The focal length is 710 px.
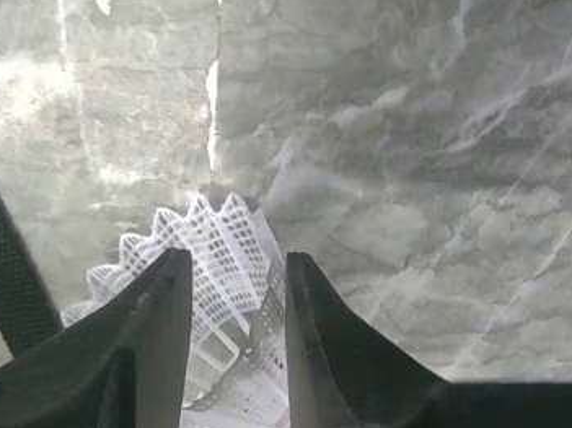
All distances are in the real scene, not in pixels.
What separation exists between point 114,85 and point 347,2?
0.189 ft

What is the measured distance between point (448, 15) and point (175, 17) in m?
0.060

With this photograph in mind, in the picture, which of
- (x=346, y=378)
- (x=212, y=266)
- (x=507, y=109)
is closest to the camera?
(x=346, y=378)

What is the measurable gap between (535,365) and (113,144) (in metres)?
0.128

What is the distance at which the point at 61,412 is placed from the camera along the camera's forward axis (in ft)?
0.200

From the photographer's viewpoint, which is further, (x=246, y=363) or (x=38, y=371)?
(x=246, y=363)

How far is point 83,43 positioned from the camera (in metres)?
0.160

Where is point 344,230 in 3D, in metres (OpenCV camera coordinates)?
(0.015, 0.004, 0.181)

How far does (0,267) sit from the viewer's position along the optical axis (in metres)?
0.193

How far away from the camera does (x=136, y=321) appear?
0.099 m

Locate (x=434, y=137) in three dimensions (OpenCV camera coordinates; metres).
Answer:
(0.035, -0.018, 0.166)

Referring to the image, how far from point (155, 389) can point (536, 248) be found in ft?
0.386

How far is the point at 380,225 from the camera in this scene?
17.9cm

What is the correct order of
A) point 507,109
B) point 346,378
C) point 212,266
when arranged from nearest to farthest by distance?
point 346,378 → point 507,109 → point 212,266

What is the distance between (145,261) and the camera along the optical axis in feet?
0.622

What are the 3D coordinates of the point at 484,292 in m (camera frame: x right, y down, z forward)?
(0.052, 0.020, 0.187)

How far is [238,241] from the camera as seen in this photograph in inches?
7.20

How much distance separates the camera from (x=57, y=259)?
191 mm

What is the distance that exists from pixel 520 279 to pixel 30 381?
0.139 metres

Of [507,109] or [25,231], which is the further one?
[25,231]

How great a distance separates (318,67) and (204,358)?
84 millimetres

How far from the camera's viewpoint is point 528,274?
18.4 cm

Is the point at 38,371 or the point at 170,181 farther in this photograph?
the point at 170,181
